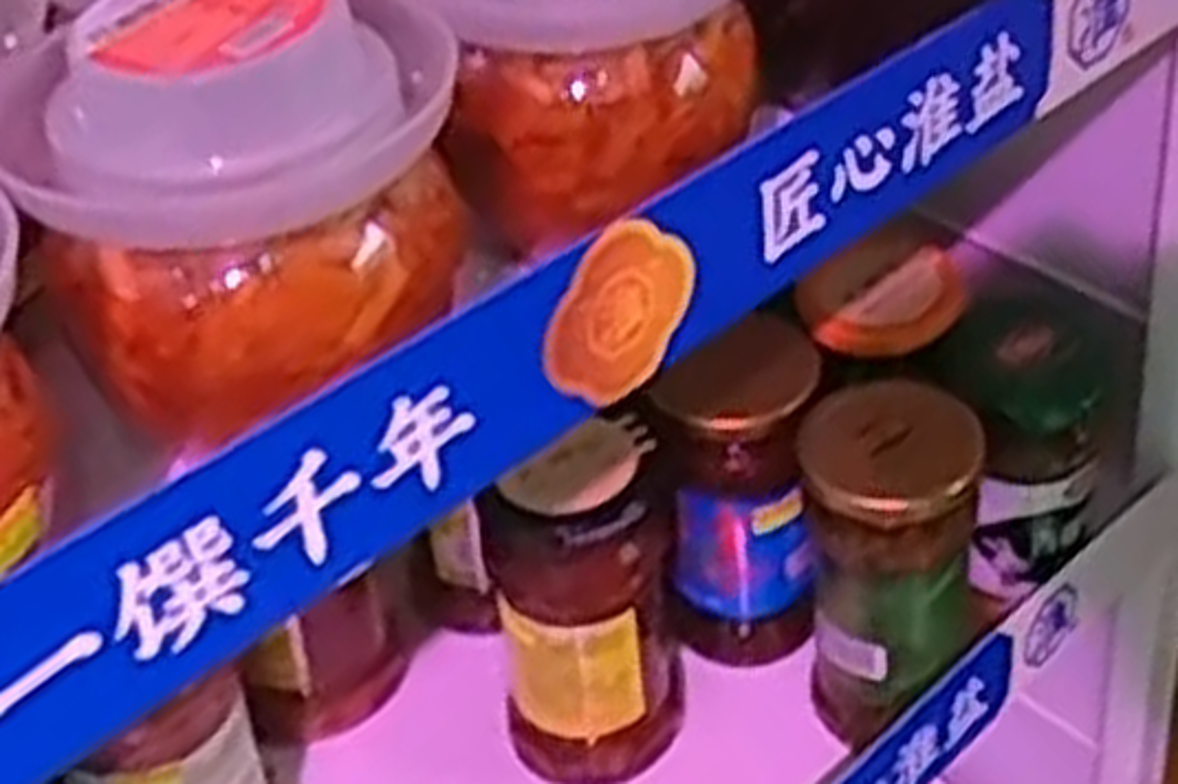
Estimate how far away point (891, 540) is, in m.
0.612
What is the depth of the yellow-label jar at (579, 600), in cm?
62.9
